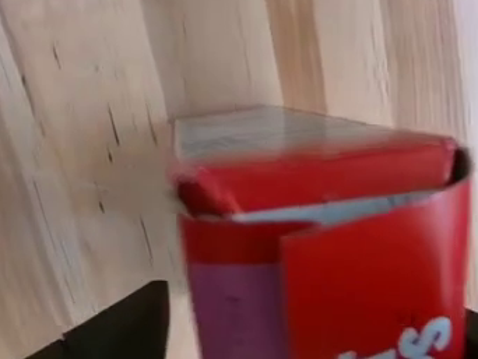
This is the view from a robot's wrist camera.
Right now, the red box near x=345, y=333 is 0.05 m from the gripper tips.
